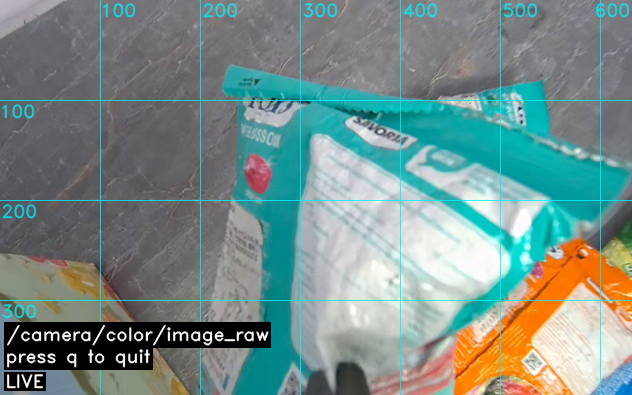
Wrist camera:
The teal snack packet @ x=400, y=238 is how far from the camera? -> The depth is 93 millimeters.
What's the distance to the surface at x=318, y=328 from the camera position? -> Looks like 96 millimeters.
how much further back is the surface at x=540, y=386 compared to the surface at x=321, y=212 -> About 180 millimeters.
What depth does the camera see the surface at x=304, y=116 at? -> The surface at x=304, y=116 sits about 118 millimeters away.
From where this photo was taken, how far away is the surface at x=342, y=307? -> 94 millimeters, roughly.
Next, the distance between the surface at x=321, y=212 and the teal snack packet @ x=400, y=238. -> 21 millimeters
